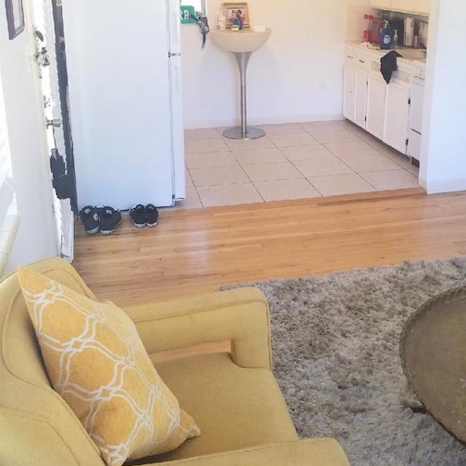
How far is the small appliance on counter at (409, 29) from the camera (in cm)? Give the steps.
Edges: (409, 16), (408, 46)
True size ≈ 28.7 cm
Size in the image = √((409 − 408)² + (46 − 16)²) = 30 px
Focal length ≈ 650 px
Distance from the camera = focal length × true size / size in the image = 650 × 28.7 / 30 = 621.8 cm
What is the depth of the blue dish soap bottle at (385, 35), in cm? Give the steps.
Edges: (387, 20), (385, 49)
True size ≈ 27.0 cm
Size in the image = √((387 − 385)² + (49 − 20)²) = 29 px
Distance from the camera = focal length × true size / size in the image = 650 × 27.0 / 29 = 605.2 cm
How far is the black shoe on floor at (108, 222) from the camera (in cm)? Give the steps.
Edges: (108, 206), (108, 234)
True size ≈ 17.6 cm
Size in the image = 234 − 206 = 28 px
Distance from the camera = focal length × true size / size in the image = 650 × 17.6 / 28 = 408.6 cm
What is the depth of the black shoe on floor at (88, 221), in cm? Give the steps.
Edges: (89, 205), (89, 234)
True size ≈ 18.1 cm
Size in the image = 234 − 205 = 29 px
Distance from the camera = focal length × true size / size in the image = 650 × 18.1 / 29 = 405.7 cm
